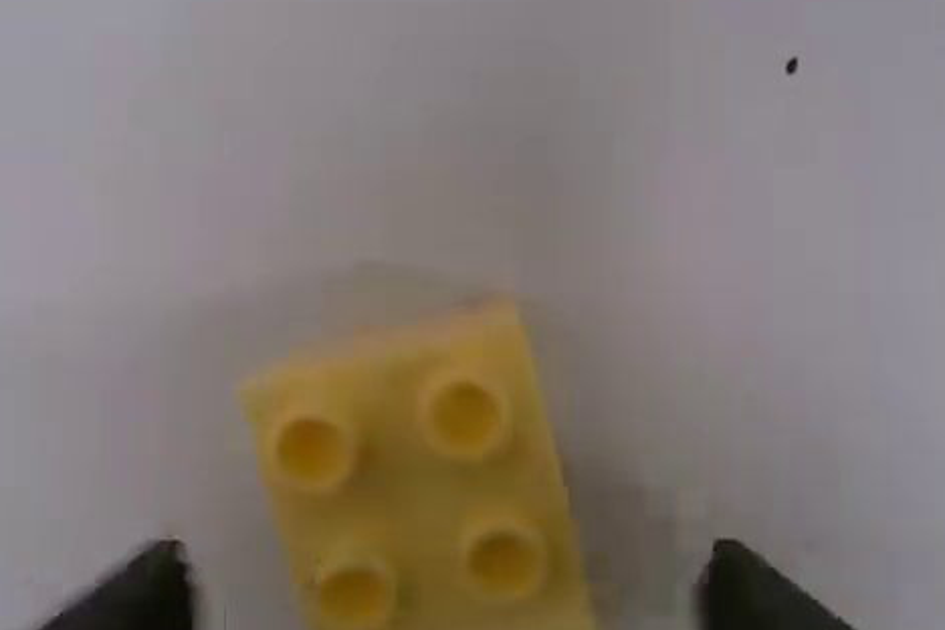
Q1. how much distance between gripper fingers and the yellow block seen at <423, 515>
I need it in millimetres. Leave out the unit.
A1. 15

